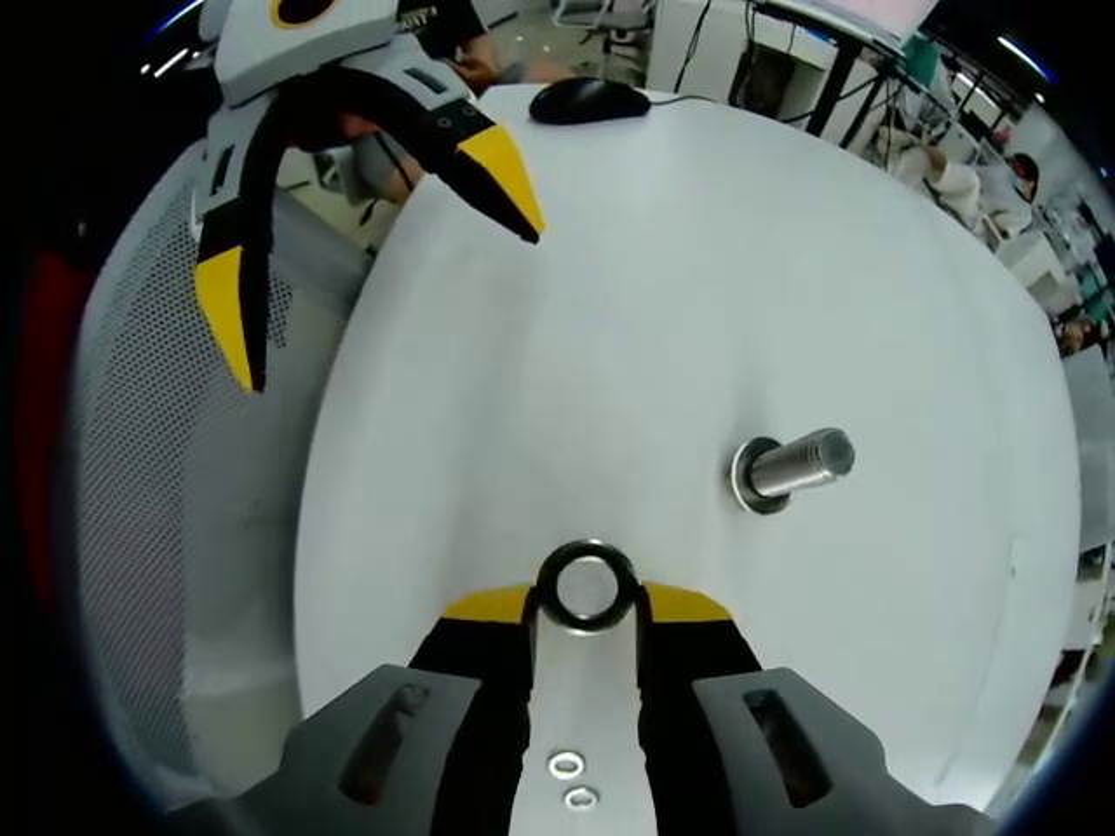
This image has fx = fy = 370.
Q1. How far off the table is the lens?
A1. around 16.7 cm

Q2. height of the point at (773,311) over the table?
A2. around 0.0 cm

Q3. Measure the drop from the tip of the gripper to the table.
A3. around 3.0 cm

